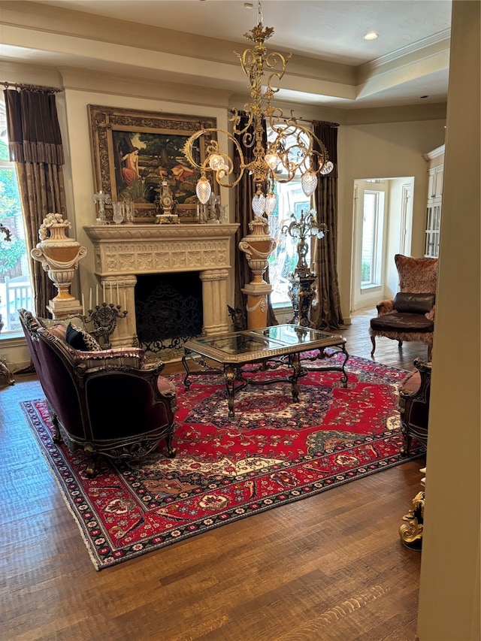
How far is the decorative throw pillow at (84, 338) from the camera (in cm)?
331.4
